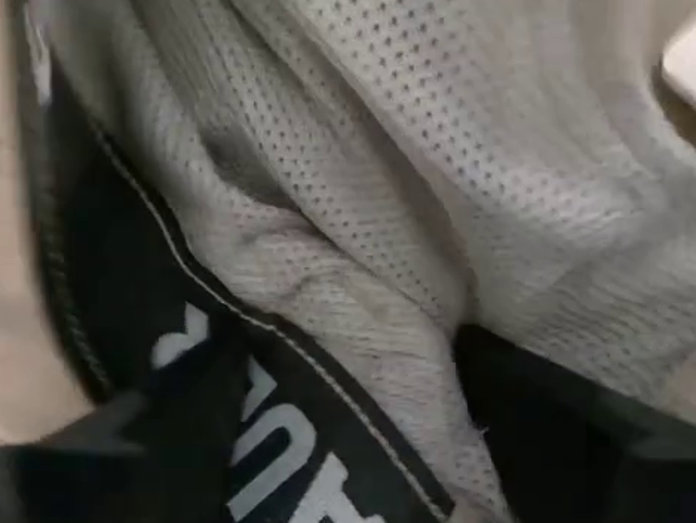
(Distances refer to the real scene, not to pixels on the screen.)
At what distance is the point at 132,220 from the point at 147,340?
0.027 m

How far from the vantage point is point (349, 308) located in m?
0.096

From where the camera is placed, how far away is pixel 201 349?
0.285ft

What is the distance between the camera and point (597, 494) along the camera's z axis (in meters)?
0.065

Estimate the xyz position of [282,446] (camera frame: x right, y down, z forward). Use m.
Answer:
(-0.013, 0.038, 0.097)

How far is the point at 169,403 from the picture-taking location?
0.067 metres

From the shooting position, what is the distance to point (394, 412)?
9.7 centimetres

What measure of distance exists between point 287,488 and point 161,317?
44 mm

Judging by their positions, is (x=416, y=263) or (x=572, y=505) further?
(x=416, y=263)

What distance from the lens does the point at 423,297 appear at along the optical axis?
99 mm

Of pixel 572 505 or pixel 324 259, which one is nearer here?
pixel 572 505

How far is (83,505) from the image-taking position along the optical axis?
42 millimetres

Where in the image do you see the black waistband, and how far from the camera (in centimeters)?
[270, 439], 9.7 centimeters

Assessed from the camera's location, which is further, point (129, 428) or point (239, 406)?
point (239, 406)

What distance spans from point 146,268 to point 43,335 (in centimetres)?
2.7

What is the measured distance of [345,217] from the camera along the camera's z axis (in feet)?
0.298

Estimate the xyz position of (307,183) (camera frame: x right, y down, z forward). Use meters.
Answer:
(-0.008, -0.014, 0.088)
